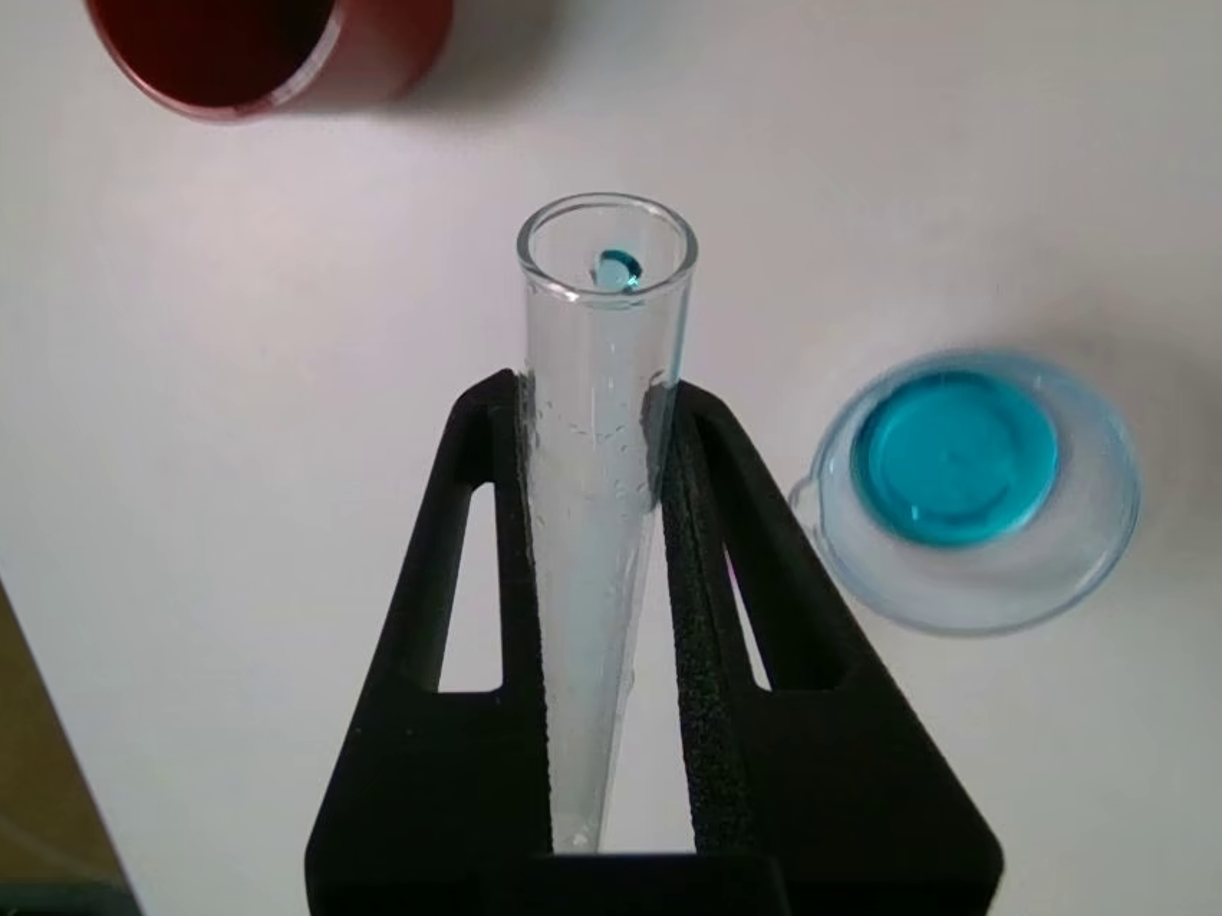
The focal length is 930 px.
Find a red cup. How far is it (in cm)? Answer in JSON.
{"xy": [259, 19], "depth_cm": 30.9}
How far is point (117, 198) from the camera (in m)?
0.369
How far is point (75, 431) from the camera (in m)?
0.408
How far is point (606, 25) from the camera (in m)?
0.300
